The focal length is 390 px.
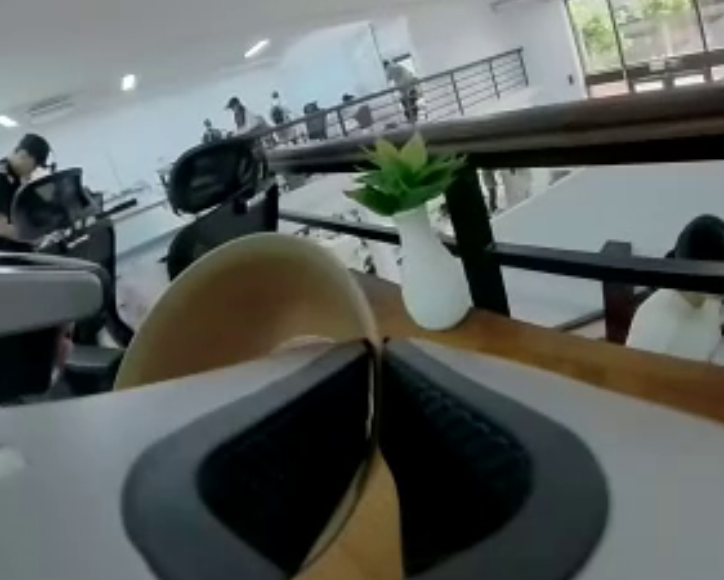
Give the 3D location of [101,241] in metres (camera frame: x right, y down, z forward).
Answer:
(-1.022, -0.132, 1.404)

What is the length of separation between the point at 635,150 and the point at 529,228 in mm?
2265

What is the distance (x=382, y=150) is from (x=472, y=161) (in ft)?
0.518

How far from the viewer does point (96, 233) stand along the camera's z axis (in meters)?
1.357

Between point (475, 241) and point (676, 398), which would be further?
point (475, 241)

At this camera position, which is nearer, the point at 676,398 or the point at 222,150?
the point at 676,398

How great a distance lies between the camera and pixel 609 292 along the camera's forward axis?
2134 millimetres

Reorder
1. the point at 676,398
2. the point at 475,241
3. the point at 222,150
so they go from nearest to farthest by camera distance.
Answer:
the point at 676,398 < the point at 475,241 < the point at 222,150

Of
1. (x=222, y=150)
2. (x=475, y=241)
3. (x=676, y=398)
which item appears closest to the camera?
(x=676, y=398)

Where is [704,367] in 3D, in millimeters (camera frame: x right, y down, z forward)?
(385, 119, 382)

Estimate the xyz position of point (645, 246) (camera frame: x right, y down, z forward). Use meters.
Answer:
(1.558, -0.144, 1.892)

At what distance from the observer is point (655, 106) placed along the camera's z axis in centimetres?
33.3

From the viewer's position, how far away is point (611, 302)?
216.1cm

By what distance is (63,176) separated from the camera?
116.8 cm

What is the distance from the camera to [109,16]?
327.1 cm

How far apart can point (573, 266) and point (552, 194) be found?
6.381 feet

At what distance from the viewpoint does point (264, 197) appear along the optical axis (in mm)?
1019

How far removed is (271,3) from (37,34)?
293.0 cm

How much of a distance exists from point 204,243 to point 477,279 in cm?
58.4

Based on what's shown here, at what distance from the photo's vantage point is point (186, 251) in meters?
0.804

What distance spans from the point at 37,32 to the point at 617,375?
17.552 ft

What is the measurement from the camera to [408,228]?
0.578 m

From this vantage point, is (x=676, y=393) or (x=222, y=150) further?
(x=222, y=150)
